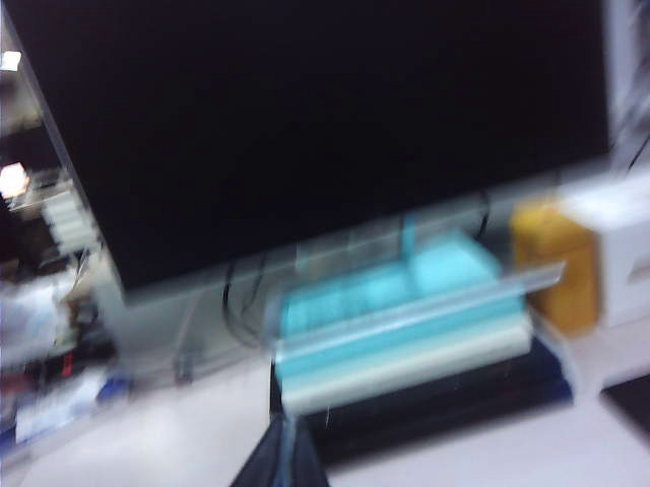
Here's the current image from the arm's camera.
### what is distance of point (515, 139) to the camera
48 cm

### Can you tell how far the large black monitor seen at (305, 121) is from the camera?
44 cm

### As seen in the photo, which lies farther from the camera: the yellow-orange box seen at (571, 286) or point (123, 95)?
The yellow-orange box seen at (571, 286)

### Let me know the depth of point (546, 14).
44 cm

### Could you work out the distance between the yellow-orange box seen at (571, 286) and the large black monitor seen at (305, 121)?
35 cm

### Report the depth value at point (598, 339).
53 cm

